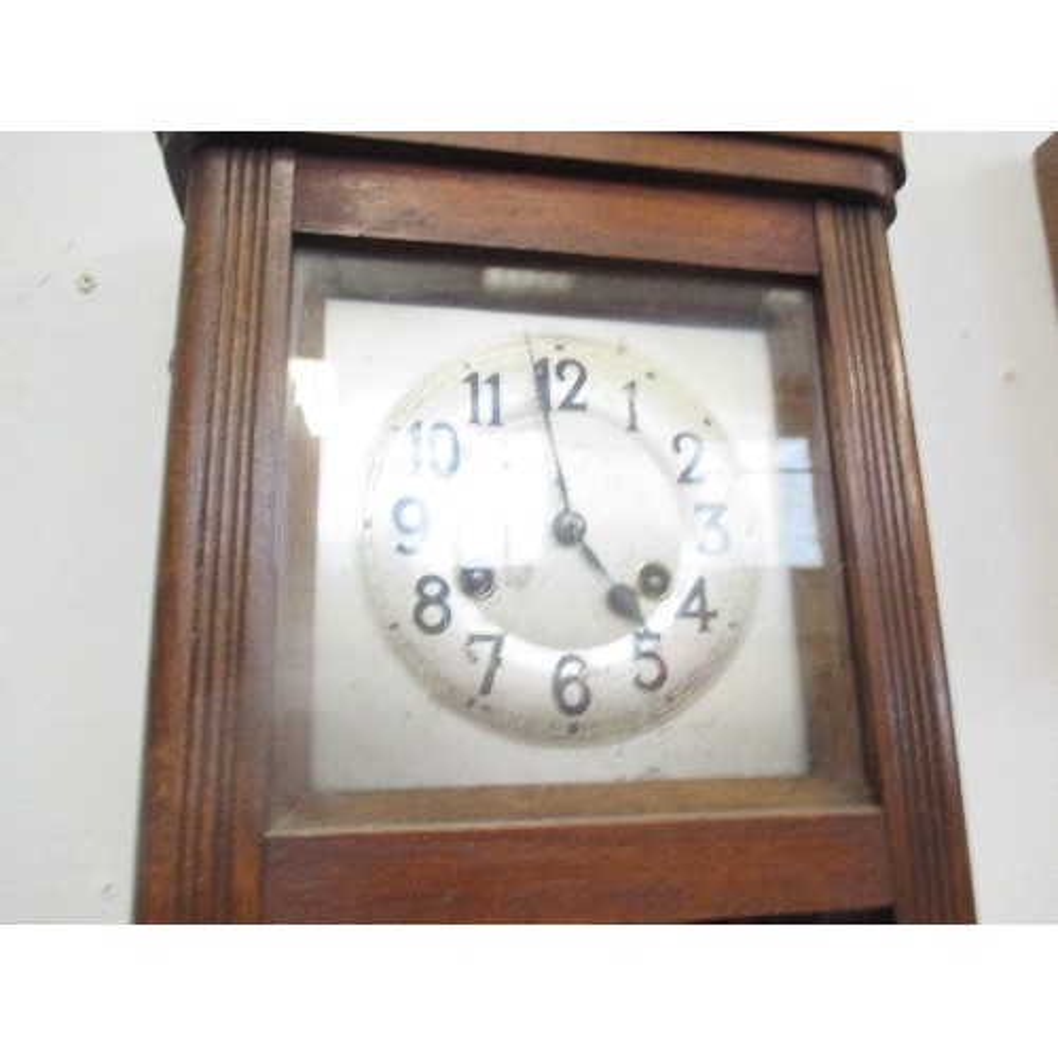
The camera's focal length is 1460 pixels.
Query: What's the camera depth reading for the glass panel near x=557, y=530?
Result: 24 inches, roughly.
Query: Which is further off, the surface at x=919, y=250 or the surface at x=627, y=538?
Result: My answer is the surface at x=919, y=250.
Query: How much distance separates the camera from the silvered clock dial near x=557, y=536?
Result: 24 inches.
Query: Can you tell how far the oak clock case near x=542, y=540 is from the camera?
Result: About 23 inches from the camera.
